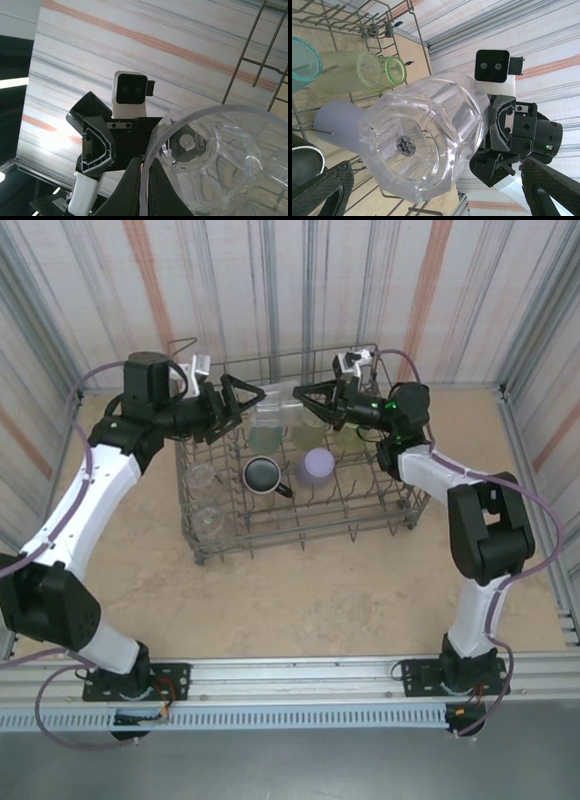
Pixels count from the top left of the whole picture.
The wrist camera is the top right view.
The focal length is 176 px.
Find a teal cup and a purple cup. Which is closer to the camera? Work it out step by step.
Teal cup: pixel (303, 62), depth ~ 21.1 cm
Purple cup: pixel (336, 124), depth ~ 28.3 cm
Comparison: 21.1 < 28.3
Closer: teal cup
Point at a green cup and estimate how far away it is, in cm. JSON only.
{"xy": [359, 71], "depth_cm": 26.8}
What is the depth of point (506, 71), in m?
0.221
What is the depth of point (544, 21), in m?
0.637
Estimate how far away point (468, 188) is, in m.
0.821
